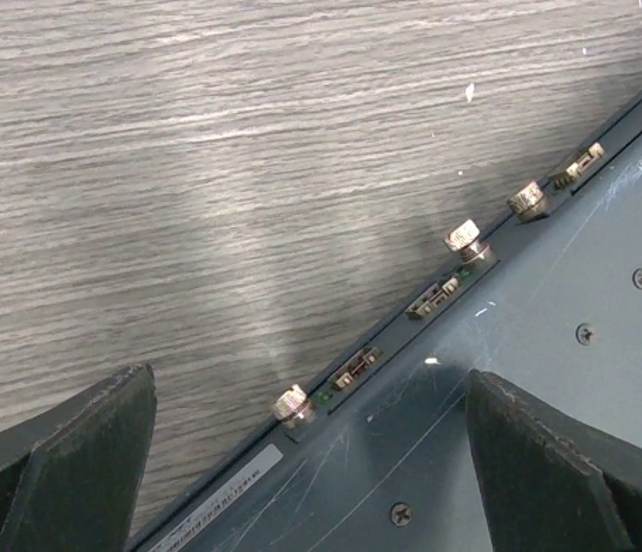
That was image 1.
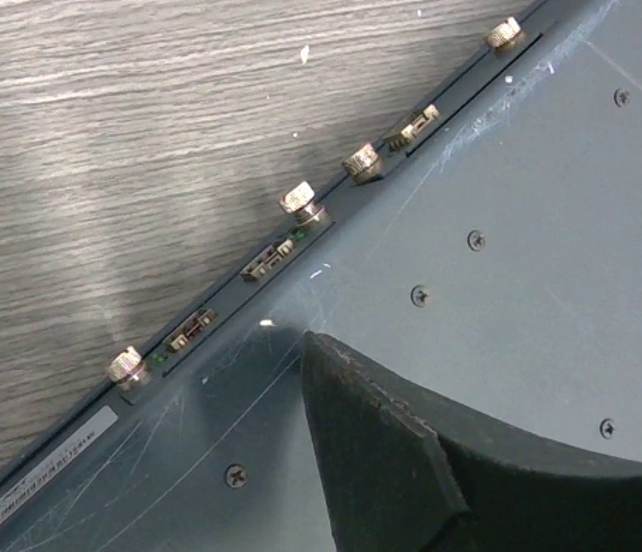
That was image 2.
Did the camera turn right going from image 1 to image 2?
yes

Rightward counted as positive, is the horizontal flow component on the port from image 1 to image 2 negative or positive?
negative

